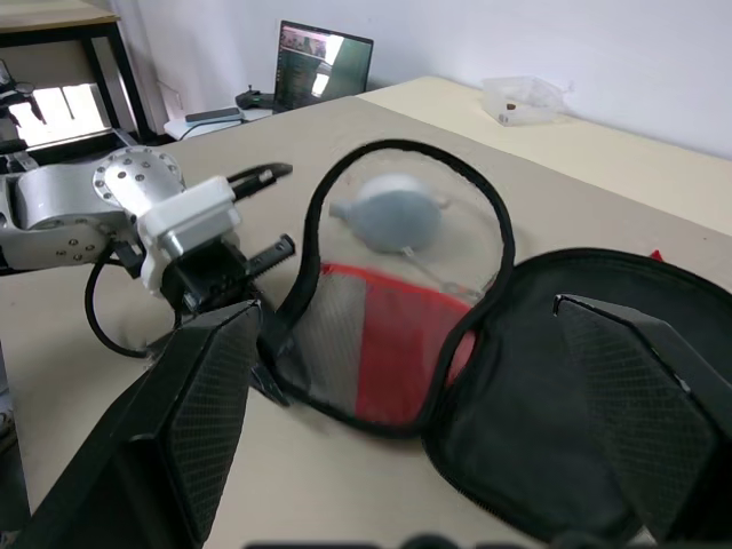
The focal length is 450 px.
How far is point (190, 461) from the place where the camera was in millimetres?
66

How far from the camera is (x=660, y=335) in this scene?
0.246 feet

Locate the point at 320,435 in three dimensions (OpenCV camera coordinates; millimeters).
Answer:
(-25, 103, 289)

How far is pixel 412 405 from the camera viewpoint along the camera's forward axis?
0.30 m

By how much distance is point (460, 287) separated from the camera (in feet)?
1.29

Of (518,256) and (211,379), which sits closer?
(211,379)

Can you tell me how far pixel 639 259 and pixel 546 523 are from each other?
0.26 m

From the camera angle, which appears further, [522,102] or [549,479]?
[522,102]

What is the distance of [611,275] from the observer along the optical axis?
15.48 inches

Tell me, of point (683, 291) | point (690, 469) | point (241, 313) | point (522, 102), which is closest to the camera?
point (690, 469)

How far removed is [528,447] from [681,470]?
0.24 meters

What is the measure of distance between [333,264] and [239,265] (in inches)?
5.11

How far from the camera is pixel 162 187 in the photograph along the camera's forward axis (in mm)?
284

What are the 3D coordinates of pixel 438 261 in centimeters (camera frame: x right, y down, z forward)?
(7.3, -1.3, 41.5)

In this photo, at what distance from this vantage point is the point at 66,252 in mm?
299

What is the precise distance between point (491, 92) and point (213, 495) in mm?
903

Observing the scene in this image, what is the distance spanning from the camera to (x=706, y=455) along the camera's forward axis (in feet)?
0.20

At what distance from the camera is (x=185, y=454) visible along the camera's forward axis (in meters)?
0.07

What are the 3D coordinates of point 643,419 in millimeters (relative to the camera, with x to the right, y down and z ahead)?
(46, 24, 73)

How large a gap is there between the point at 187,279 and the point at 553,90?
782 mm

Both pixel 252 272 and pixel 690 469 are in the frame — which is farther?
pixel 252 272

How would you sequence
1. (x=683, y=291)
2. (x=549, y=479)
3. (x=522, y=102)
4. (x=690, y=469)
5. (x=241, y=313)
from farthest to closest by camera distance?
(x=522, y=102) → (x=683, y=291) → (x=549, y=479) → (x=241, y=313) → (x=690, y=469)

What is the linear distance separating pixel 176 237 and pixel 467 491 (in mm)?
223
